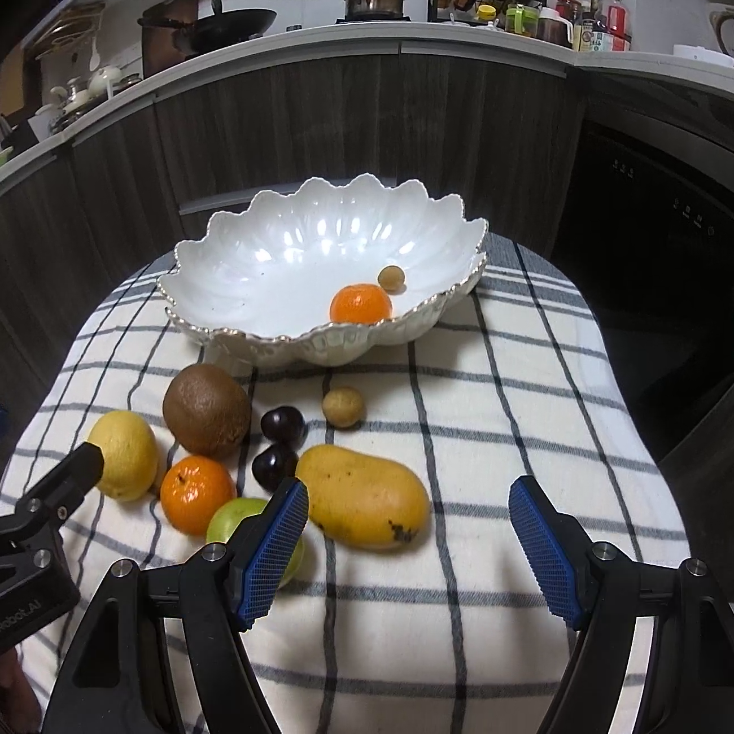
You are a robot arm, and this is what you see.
Which way would a fan aimed from the lemon at the tan round fruit at (342, 407) push the air, right or left as seen by the camera?
Right.
Poking the brown kiwi so it moves away from the image's vertical centre line: right or left side?
Right.
If a reach ended at the brown kiwi instead of the mango, which way must the arm go to fix it, left or right?
Right.
Which side edge, left or right, could the lemon reach with the shorter sideways trip?
Left.
